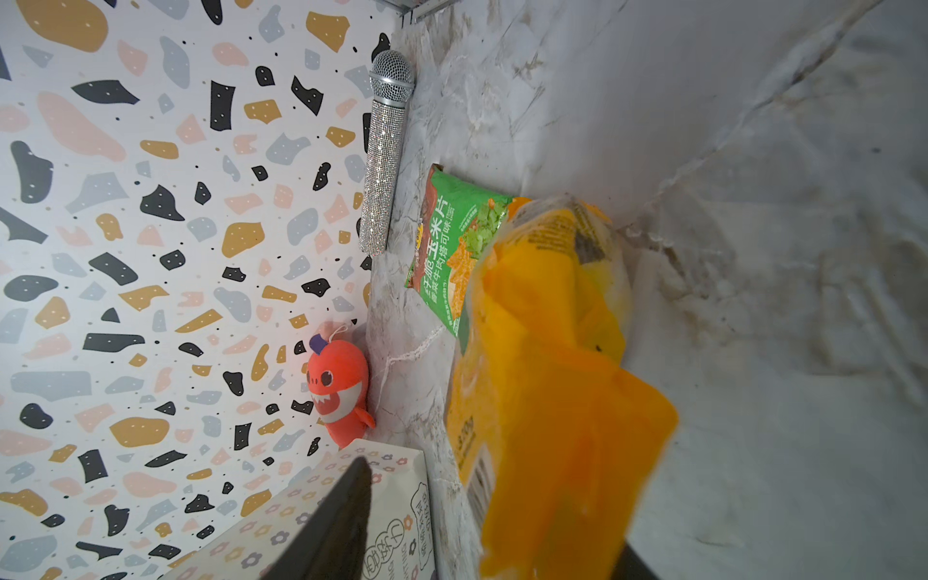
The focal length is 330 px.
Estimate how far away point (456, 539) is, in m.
0.337
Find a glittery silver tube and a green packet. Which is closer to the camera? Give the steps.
Glittery silver tube: pixel (388, 117), depth ~ 37.9 cm
Green packet: pixel (462, 214), depth ~ 26.3 cm
Comparison: 26.3 < 37.9
Answer: green packet
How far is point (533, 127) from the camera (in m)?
0.228
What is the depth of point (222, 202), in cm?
44.5
